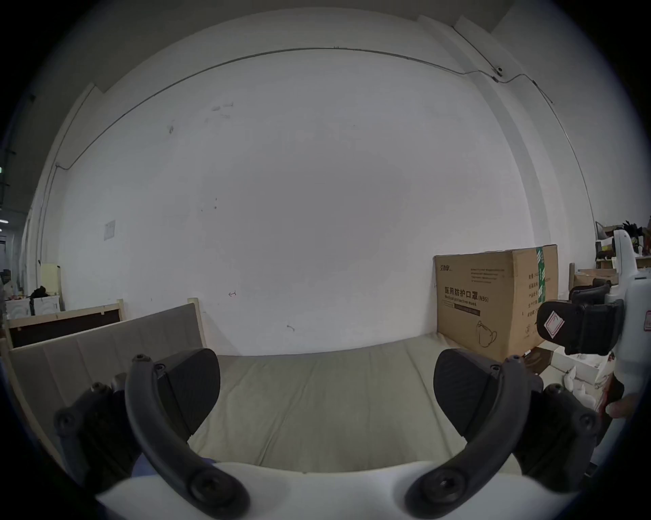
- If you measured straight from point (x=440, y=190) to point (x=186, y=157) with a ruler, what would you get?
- 1.851 meters.
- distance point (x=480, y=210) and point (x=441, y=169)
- 0.444 meters.
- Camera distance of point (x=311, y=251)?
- 1.077 meters.
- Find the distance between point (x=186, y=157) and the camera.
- 1.058 meters.
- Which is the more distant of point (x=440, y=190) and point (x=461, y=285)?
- Point (x=440, y=190).
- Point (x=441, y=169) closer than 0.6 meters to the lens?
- No.
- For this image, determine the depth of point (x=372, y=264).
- 1.090 meters.
